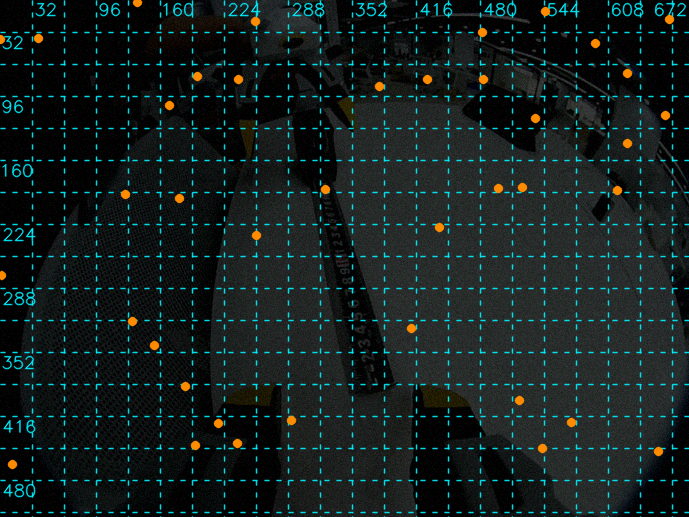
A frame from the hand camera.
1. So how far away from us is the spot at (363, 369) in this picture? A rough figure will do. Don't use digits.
thirteen centimetres
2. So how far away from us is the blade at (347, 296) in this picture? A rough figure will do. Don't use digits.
sixteen centimetres
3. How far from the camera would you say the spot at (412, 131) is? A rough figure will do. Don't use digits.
thirty-five centimetres
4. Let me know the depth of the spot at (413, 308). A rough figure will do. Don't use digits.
sixteen centimetres
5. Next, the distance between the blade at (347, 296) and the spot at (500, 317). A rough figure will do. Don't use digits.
thirteen centimetres
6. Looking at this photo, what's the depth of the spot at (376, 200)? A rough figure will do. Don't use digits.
twenty-four centimetres
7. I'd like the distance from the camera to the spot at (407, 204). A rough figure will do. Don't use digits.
twenty-three centimetres
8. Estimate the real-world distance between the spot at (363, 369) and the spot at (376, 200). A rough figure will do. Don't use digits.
seventeen centimetres
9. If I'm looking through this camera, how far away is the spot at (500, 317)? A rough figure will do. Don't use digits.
fifteen centimetres
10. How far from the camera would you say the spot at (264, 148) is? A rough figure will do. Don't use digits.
thirty-six centimetres
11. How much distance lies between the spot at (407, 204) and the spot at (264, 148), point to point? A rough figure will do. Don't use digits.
thirty centimetres
